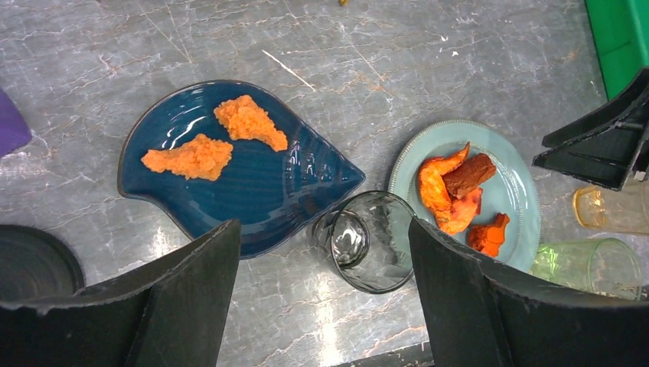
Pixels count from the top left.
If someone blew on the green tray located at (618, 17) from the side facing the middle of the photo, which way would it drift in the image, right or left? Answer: right
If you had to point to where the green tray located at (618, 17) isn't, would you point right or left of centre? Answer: left
